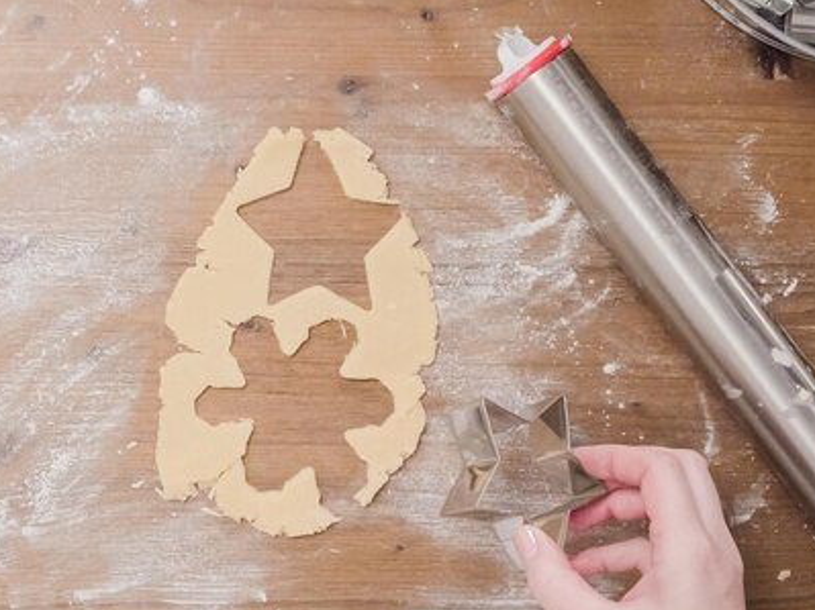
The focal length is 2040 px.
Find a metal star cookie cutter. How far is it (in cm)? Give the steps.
Location: (491, 460)
Opposite edges: (456, 443), (605, 492)
Apparent span = √((605 - 456)² + (492 - 443)²) = 157 px
Real span ≈ 9.2 cm
Depth = focal length × real span / apparent span = 2040 × 9.2 / 157 = 119.5 cm
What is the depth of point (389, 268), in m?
1.241
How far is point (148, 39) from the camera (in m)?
1.238
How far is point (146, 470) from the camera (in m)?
1.225
